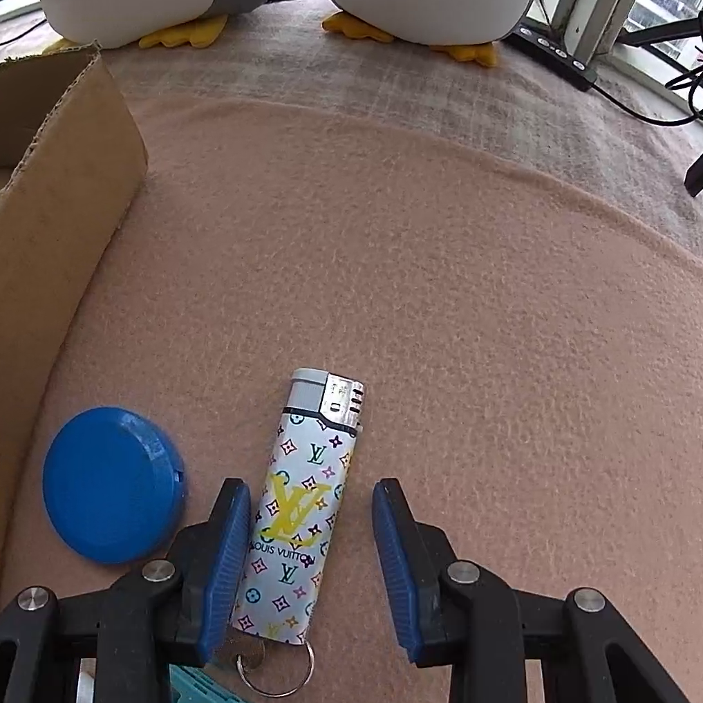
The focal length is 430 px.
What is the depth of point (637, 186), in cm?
16.1
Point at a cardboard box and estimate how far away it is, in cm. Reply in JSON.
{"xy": [14, 176], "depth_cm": 8.6}
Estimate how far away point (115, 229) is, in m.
0.150
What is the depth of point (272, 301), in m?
0.144
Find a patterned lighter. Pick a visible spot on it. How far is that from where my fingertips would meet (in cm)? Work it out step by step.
Where the fingertips would meet: pixel (313, 498), depth ≈ 12.9 cm
Patterned lighter: pixel (321, 423), depth ≈ 12.0 cm
Forward = object depth - fingertip depth = 12.0 - 12.9 = -0.9 cm
Right of the fingertips ≈ 0.2 cm
Down from the fingertips ≈ -2.5 cm
Distance = √(forward² + right² + down²) = √((-0.9)² + 0.2² + (-2.5)²) = 2.7 cm
